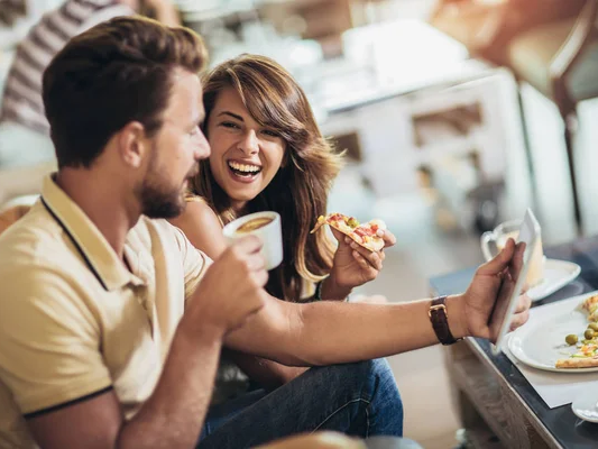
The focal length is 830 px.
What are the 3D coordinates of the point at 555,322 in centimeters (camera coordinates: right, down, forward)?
(53, 20, 173)

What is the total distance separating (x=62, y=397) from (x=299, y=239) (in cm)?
110

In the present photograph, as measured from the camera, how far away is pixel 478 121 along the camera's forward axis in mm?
4526

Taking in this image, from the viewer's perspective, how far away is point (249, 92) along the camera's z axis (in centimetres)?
201

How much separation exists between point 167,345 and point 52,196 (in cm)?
33

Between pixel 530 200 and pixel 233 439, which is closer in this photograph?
pixel 233 439

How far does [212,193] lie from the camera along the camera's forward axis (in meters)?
2.14

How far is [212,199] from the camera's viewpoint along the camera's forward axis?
2.14m

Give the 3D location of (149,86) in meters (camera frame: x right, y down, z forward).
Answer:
(-0.24, -0.22, 1.31)

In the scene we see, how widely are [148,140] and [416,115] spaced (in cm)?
335

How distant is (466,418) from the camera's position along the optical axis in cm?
220

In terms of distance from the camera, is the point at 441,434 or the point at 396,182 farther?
the point at 396,182

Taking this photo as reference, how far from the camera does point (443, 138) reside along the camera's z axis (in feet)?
14.8

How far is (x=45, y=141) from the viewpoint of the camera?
442 cm

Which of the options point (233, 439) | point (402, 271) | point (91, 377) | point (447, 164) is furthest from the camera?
point (447, 164)

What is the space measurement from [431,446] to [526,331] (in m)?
0.71

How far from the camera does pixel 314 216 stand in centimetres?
221

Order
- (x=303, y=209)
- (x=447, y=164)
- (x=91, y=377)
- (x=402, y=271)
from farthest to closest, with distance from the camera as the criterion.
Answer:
(x=447, y=164), (x=402, y=271), (x=303, y=209), (x=91, y=377)

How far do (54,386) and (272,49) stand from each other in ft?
12.6

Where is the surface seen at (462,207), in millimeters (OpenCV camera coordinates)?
(867, -92, 4392)

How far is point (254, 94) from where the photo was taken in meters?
2.01

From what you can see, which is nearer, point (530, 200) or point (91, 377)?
point (91, 377)

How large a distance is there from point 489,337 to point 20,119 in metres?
3.45
